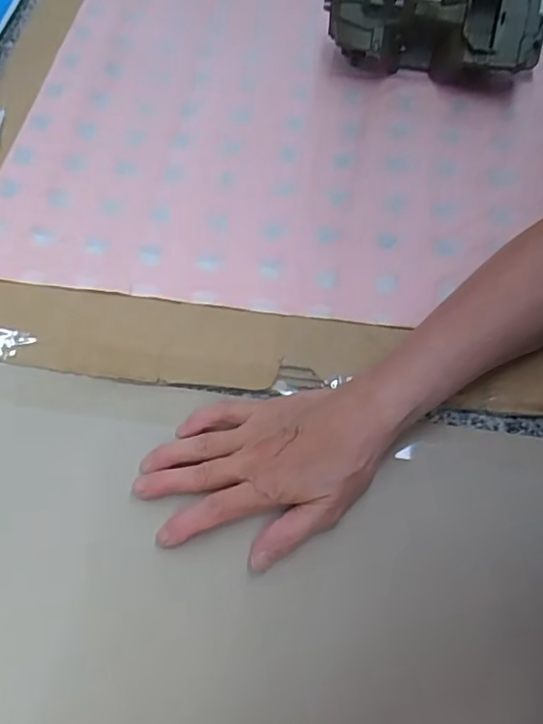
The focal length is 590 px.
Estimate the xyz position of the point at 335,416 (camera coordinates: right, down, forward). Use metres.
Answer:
(0.040, 0.034, 0.369)

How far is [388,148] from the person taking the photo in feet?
1.69

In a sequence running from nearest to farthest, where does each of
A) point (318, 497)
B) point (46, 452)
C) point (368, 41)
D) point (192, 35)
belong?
point (318, 497), point (46, 452), point (368, 41), point (192, 35)

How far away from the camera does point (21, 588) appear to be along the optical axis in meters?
0.38

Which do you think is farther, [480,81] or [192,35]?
[192,35]

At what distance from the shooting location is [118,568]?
387mm

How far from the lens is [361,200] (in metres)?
0.48

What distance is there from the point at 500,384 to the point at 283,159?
0.26m

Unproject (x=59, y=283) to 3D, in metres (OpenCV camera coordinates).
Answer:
(-0.162, -0.059, 0.459)

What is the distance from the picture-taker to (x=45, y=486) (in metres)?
0.40

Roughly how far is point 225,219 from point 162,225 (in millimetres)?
50

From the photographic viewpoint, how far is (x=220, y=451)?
0.39 m

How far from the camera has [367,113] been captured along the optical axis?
0.54 m

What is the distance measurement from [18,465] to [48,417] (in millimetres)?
37

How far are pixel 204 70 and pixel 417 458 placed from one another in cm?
41.7

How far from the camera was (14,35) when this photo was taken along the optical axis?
1.964 feet

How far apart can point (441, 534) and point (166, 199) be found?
1.092ft

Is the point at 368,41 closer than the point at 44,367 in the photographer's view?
No

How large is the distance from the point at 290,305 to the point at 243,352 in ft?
0.17

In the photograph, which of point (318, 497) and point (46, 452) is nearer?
point (318, 497)

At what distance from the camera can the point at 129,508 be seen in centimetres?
39.6

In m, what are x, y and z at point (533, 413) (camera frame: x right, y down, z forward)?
(0.181, 0.035, 0.402)

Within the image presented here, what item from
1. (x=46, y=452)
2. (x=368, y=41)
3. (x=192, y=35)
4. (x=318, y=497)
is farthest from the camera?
(x=192, y=35)
